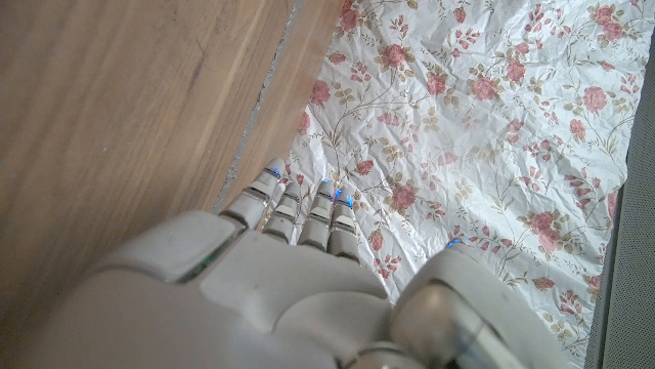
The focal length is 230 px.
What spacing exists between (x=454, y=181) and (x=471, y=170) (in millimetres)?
52

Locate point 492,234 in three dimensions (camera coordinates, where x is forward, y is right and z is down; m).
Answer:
(0.559, 0.393, 0.094)

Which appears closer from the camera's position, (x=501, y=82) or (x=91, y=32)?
(x=91, y=32)

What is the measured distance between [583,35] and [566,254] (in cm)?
53.1

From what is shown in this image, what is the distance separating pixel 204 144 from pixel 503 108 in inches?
26.44

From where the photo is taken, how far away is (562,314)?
55.6 centimetres

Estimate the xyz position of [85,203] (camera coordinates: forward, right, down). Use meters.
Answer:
(0.126, -0.135, 0.006)

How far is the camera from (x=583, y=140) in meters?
0.586

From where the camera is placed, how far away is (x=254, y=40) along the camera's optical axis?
240 millimetres

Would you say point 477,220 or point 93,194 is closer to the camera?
point 93,194

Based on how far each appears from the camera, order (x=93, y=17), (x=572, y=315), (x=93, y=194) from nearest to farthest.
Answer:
1. (x=93, y=17)
2. (x=93, y=194)
3. (x=572, y=315)

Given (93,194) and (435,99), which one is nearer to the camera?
(93,194)

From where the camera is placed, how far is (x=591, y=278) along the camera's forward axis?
565mm

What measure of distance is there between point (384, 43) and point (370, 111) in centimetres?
17.0

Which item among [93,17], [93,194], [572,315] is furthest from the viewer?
[572,315]

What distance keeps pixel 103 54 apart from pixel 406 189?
543mm

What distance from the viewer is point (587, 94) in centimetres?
59.7

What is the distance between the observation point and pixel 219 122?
22.7 centimetres

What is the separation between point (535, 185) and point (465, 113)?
239 mm

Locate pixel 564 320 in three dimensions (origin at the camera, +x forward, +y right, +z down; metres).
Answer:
(0.554, 0.562, 0.285)

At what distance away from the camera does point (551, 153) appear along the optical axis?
0.570m

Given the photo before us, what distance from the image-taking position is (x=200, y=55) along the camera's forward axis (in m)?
0.173

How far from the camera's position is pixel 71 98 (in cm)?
10.5
